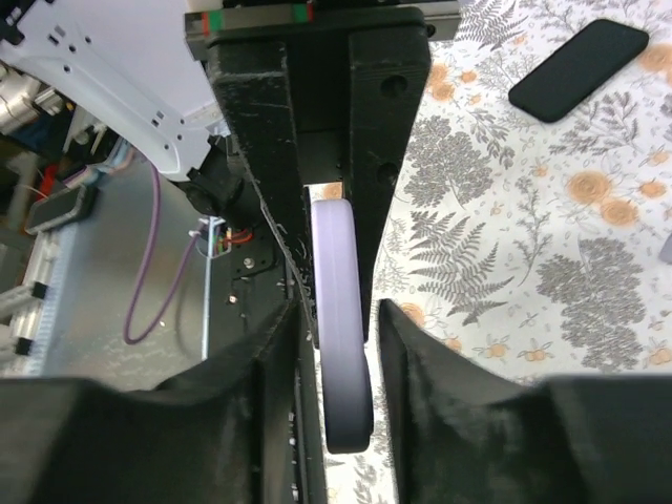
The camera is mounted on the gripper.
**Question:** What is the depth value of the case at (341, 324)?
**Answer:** 11.2 centimetres

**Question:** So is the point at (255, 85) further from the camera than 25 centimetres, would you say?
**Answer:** nope

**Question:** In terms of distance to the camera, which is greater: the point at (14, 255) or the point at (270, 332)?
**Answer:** the point at (14, 255)

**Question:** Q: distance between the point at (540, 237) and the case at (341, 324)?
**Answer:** 38.1 centimetres

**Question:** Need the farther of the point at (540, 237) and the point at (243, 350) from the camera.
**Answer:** the point at (540, 237)

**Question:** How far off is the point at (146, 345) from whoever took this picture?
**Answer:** 59.2 centimetres

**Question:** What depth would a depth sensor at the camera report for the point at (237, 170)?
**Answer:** 51.9 centimetres

